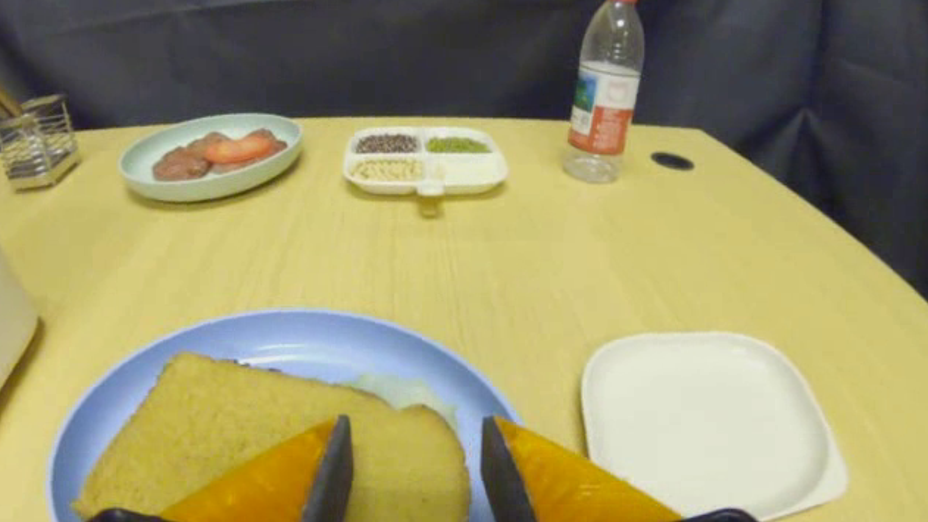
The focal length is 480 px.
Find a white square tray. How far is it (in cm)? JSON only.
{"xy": [708, 421], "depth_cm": 19.6}
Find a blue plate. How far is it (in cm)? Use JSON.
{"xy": [305, 341], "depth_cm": 23.5}
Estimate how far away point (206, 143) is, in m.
0.490
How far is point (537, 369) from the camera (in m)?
0.242
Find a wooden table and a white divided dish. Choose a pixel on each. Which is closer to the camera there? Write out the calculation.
Wooden table: at (509, 269), depth ≈ 33.1 cm
White divided dish: at (425, 159), depth ≈ 47.9 cm
Compare the depths: 33.1 < 47.9
Closer to the camera: wooden table
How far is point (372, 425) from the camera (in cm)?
15.3
